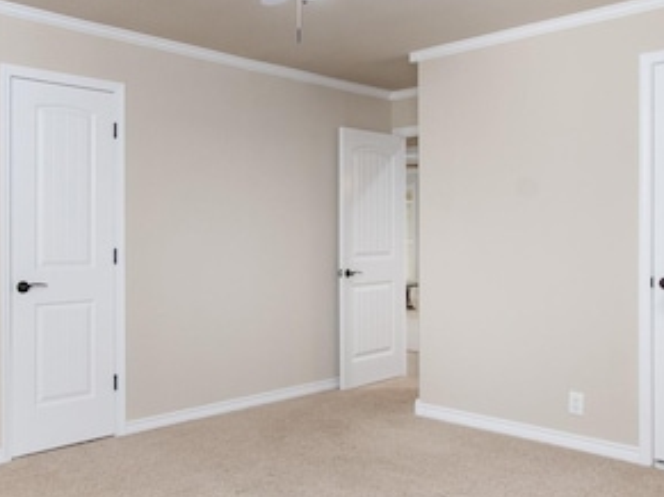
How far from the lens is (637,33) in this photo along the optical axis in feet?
12.9

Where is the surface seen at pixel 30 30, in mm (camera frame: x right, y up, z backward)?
(-1695, 1225, -3828)

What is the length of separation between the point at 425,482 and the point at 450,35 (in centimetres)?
265

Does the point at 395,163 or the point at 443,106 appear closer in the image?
the point at 443,106

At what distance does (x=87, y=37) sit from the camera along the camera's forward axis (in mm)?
4090

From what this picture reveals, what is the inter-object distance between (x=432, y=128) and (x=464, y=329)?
1359 millimetres

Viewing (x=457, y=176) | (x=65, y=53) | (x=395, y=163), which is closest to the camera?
(x=65, y=53)

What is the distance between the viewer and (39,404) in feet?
12.8

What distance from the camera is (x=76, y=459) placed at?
3.82 m

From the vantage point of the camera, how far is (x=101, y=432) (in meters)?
4.19

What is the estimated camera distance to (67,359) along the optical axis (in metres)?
4.03

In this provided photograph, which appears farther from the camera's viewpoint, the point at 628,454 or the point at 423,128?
the point at 423,128

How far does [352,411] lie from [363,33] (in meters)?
2.53

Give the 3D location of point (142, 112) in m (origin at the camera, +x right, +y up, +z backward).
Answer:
(-1.21, 0.86, -4.38)

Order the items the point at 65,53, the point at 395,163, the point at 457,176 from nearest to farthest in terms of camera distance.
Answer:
the point at 65,53, the point at 457,176, the point at 395,163

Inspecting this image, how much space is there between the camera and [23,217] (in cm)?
383

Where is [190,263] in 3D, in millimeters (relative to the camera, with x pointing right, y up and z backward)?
(-957, -96, -4684)

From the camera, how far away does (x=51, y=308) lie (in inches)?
156

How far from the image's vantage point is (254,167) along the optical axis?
5.06 m

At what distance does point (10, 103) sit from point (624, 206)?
3432 mm

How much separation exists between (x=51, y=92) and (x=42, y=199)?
62 cm

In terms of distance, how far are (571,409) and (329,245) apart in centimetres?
220

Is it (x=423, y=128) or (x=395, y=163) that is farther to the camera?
(x=395, y=163)
